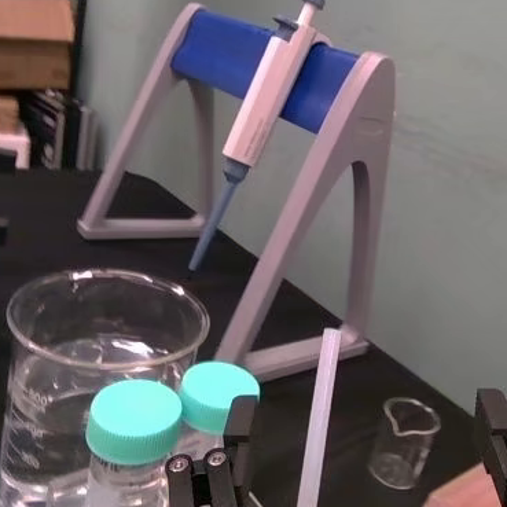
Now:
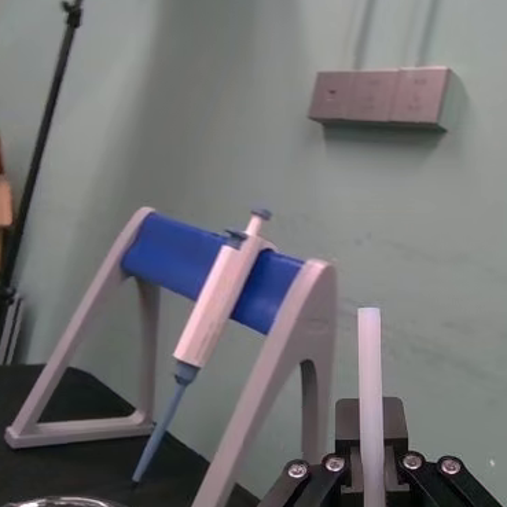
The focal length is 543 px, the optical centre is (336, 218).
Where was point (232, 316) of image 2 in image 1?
[282, 115]
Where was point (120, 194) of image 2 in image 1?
[176, 5]
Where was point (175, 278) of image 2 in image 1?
[225, 77]
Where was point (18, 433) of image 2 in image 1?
[89, 226]
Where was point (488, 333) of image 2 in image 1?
out of view
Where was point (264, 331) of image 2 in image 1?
[315, 130]
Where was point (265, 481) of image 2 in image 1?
[322, 288]
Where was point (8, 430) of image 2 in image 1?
[80, 223]
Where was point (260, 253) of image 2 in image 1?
[312, 47]
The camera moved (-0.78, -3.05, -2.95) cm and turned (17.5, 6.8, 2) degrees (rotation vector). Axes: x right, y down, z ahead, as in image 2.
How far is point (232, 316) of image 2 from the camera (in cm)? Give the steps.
Match in image 1: (282, 115)
Lens distortion: small
Corrected for the turn = (282, 115) rotated by (-17.5, -6.8, -2) degrees = (216, 285)
Shift in y = 285 - 316 = -31 px
Pixels from centre = 285 - 218 = 67 px
Depth = (focal length * move down - pixels from centre * move ahead) / shift = (543 * (-3.05) - 67 * (-2.95)) / (-31) = (-1656.15 - (-197.65)) / (-31) = -1458.5 / (-31) = 47.0 cm
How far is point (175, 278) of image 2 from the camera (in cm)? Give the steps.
Match in image 1: (225, 77)
Lens distortion: small
Corrected for the turn = (225, 77) rotated by (-17.5, -6.8, -2) degrees = (158, 249)
Shift in y = 249 - 278 = -29 px
Pixels from centre = 249 - 218 = 31 px
Depth = (focal length * move down - pixels from centre * move ahead) / shift = (543 * (-3.05) - 31 * (-2.95)) / (-29) = (-1656.15 - (-91.45)) / (-29) = -1564.7 / (-29) = 54.0 cm
